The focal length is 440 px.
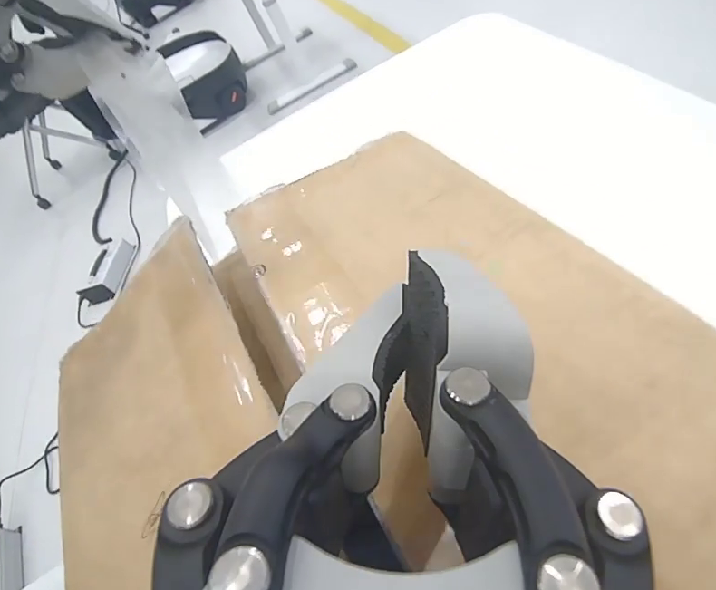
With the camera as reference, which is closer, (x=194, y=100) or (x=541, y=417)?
(x=541, y=417)

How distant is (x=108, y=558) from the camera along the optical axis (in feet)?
0.48

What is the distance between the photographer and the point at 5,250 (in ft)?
7.30

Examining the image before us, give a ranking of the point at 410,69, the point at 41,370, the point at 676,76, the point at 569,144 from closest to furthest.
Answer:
the point at 569,144, the point at 410,69, the point at 676,76, the point at 41,370

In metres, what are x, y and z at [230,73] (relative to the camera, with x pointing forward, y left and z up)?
(1.982, 0.581, 0.984)

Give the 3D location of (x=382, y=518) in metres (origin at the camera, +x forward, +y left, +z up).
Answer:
(0.130, -0.006, -0.067)

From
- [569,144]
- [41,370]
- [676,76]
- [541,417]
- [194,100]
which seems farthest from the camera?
[194,100]

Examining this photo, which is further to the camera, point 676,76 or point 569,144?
point 676,76

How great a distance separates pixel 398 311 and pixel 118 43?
0.621ft

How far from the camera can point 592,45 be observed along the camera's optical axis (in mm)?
1468

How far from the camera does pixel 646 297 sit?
139mm

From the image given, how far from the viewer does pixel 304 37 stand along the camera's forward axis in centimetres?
238.1

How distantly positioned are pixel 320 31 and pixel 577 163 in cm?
239.6

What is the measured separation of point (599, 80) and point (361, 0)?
8.071ft

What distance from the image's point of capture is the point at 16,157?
115.19 inches

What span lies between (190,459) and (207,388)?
0.076ft

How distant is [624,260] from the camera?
321 mm

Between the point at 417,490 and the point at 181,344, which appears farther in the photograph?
the point at 181,344

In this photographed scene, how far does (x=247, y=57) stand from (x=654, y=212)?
2602mm

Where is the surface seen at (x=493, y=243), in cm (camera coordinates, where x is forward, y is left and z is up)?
(17.5, -5.4, 2.1)

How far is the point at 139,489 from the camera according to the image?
15.1 centimetres

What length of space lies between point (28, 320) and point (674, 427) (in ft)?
7.14

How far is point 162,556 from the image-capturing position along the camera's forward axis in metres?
0.07
